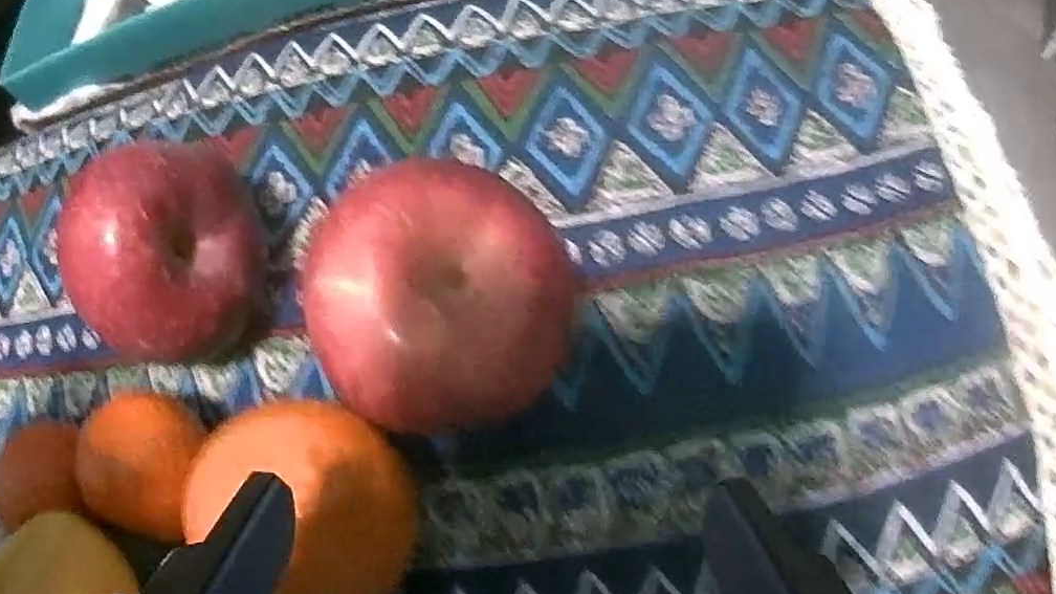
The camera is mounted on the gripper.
Measuring sideways from the big orange @ column 346, row 476, which edge of the frame, right or left, could a ruler reach only in the longest distance?
Answer: right
If a grasp were aimed at the exact centre of this view, on which side of the big orange @ column 346, row 476 would the gripper close, right or left?
Answer: right
